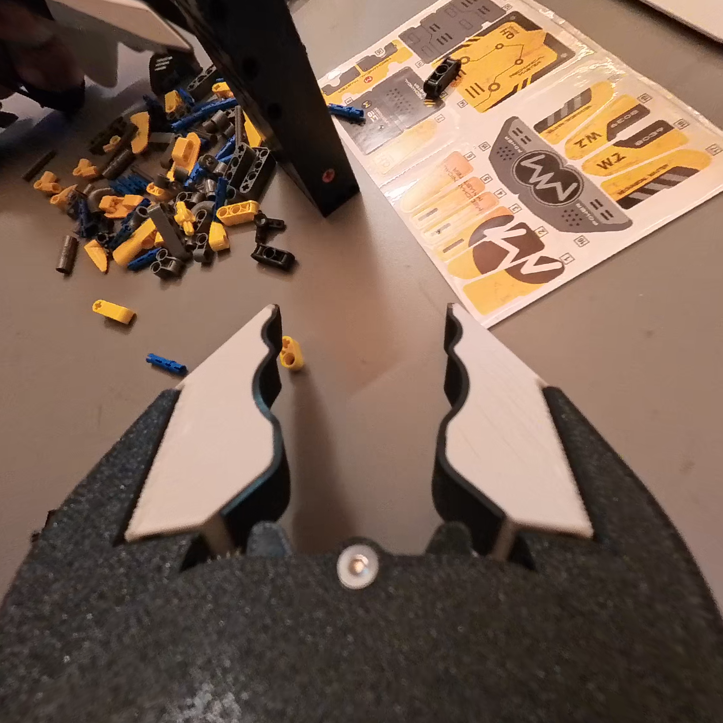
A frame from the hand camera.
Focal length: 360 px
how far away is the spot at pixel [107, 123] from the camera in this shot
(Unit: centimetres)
About 26.0 centimetres

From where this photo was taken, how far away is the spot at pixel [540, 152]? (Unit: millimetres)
About 160 millimetres

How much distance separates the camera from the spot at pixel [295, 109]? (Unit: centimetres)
About 13.2 centimetres

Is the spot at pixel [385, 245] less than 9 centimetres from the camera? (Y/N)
N

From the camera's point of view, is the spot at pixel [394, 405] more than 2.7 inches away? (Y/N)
Y

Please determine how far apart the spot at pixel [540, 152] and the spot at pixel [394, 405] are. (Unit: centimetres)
About 13.7 centimetres

